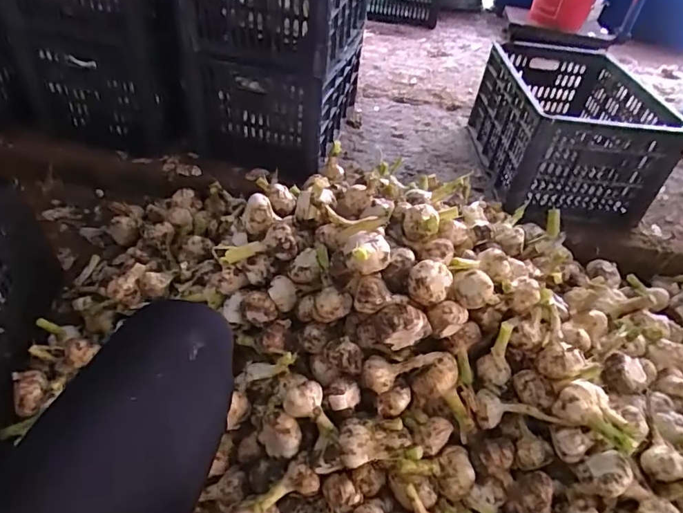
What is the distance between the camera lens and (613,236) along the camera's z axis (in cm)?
100.3

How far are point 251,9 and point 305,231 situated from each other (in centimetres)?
45.5

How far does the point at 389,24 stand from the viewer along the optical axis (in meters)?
2.283

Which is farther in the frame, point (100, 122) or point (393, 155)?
point (393, 155)

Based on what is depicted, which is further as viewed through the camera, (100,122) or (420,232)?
(100,122)

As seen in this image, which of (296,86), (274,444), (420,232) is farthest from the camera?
(296,86)

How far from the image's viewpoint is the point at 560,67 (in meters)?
1.279

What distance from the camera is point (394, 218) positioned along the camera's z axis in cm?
64.6

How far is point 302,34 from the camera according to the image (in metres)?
0.924

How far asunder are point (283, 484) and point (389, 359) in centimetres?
19.1

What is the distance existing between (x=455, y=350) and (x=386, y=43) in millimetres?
1859

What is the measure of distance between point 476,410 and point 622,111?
3.132ft

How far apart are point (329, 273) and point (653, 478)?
42.8cm

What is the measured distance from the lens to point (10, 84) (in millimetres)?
985

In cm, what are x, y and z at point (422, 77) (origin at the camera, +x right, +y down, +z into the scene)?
(30.8, -68.0, 177.1)

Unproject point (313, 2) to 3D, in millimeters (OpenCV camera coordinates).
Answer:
(-51, -465, 850)

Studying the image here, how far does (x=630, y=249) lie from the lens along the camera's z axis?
1.004 metres

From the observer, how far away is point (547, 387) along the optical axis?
0.564 m

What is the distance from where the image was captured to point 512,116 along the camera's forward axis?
106.2cm

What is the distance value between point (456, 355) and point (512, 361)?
8.7cm

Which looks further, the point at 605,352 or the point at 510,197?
the point at 510,197

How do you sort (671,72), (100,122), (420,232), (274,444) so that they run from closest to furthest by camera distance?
1. (274,444)
2. (420,232)
3. (100,122)
4. (671,72)

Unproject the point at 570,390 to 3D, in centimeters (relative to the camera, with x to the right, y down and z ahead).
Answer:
(25.6, 15.0, 53.3)
